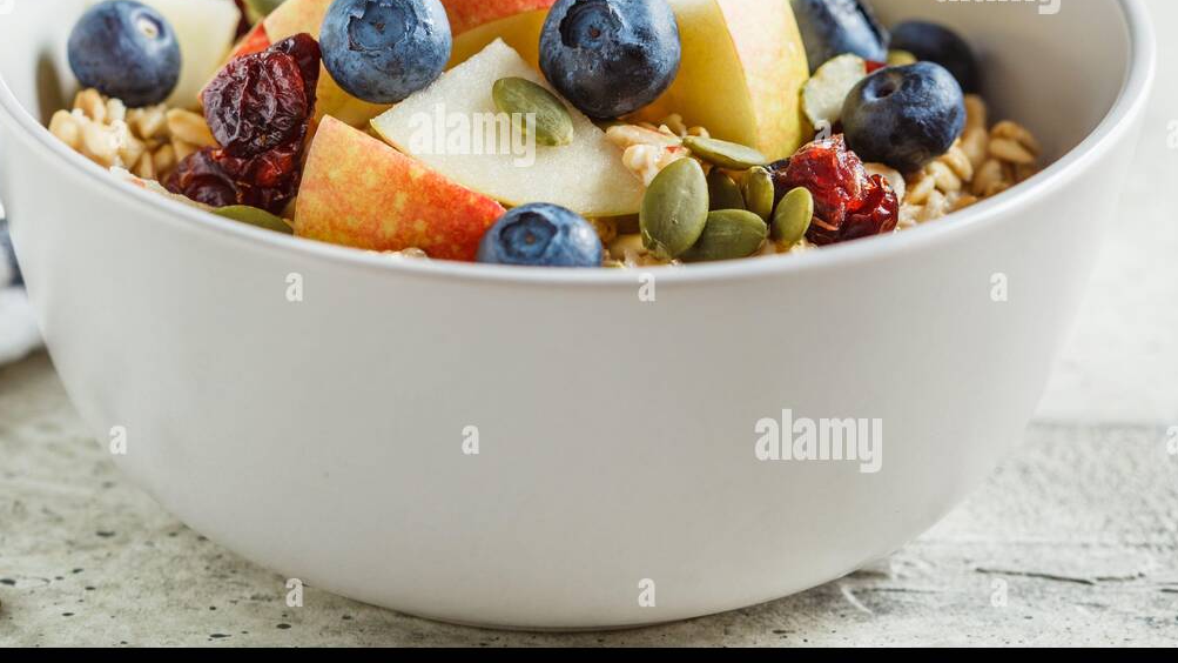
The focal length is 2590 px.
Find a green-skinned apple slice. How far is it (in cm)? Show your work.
Pixel: (503, 142)
Opposite edges: (405, 100), (640, 198)
Apparent size = √((640 − 405)² + (198 − 100)²) = 255 px
Physical size ≈ 3.1 cm
Depth = focal length × physical size / apparent size = 2590 × 3.1 / 255 = 31.5 cm
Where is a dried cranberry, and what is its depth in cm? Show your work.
Pixel: (239, 178)
Opposite edges: (165, 182), (302, 173)
Apparent size = √((302 − 165)² + (182 − 173)²) = 137 px
Physical size ≈ 1.7 cm
Depth = focal length × physical size / apparent size = 2590 × 1.7 / 137 = 32.1 cm
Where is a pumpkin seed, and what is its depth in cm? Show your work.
Pixel: (674, 208)
Opposite edges: (660, 255), (690, 159)
Apparent size = √((690 − 660)² + (255 − 159)²) = 101 px
Physical size ≈ 1.2 cm
Depth = focal length × physical size / apparent size = 2590 × 1.2 / 101 = 30.8 cm
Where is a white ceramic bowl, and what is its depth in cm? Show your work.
Pixel: (550, 343)
Opposite edges: (28, 269), (1091, 260)
Apparent size = √((1091 − 28)² + (269 − 260)²) = 1063 px
Physical size ≈ 12.1 cm
Depth = focal length × physical size / apparent size = 2590 × 12.1 / 1063 = 29.5 cm
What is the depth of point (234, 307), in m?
0.28
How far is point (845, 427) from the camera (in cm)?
28.8
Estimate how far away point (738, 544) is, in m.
0.29
